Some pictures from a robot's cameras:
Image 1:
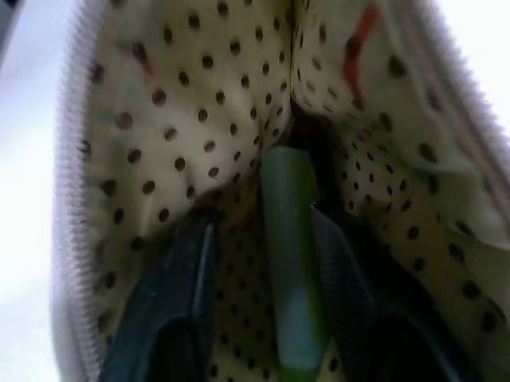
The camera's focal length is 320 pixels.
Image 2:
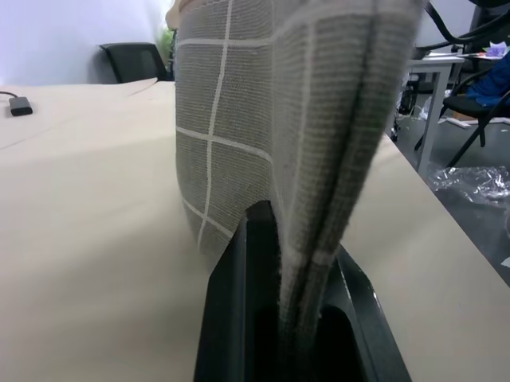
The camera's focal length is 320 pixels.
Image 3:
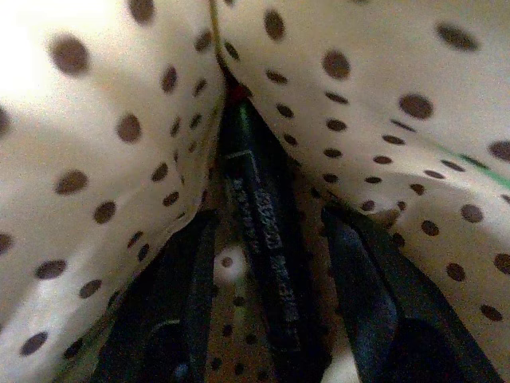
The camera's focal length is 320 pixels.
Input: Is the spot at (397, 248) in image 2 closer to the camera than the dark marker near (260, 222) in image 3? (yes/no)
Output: no
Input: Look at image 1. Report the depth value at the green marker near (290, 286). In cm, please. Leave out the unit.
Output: 10.7
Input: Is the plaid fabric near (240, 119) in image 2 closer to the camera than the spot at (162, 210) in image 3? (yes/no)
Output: no
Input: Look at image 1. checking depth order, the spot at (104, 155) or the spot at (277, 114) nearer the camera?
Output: spot at (104, 155)
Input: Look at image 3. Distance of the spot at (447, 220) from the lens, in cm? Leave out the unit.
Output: 7.9
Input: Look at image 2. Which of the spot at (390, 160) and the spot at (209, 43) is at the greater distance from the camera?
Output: spot at (390, 160)
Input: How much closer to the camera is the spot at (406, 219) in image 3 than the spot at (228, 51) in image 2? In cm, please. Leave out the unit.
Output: 2.3
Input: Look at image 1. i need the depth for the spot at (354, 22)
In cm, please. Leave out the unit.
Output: 6.0
